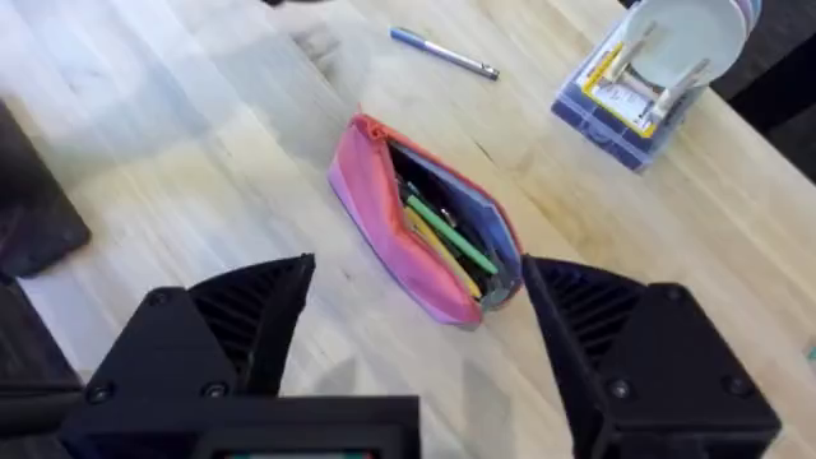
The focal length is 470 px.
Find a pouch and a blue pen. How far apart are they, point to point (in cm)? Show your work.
Pouch: at (378, 154), depth: about 42.6 cm
Blue pen: at (403, 36), depth: about 56.9 cm
Difference across the image: about 16.7 cm
Depth difference = 56.9 - 42.6 = 14.3 cm
Total distance = sqrt(difference across the image^2 + depth difference^2) = sqrt(16.7^2 + 14.3^2) = 22.0 cm
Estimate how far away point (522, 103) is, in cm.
56.9
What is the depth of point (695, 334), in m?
0.123
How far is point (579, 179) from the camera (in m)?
0.544
